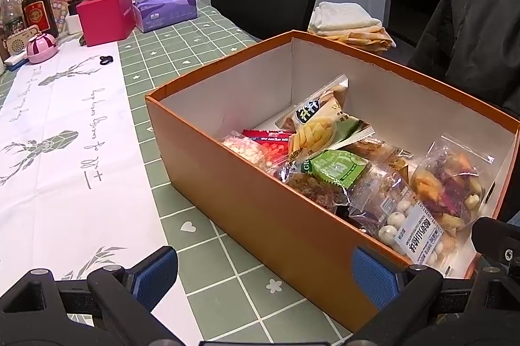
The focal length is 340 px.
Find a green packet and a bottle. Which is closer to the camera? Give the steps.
Green packet: at (337, 166), depth: about 27.1 cm
Bottle: at (36, 7), depth: about 76.2 cm
Compare the depths: 27.1 < 76.2
Answer: green packet
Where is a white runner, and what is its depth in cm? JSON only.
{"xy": [61, 159], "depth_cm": 41.0}
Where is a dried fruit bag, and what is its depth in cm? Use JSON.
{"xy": [451, 182], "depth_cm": 27.6}
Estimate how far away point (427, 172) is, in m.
0.29
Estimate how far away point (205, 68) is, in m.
0.33
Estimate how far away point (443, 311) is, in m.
0.08
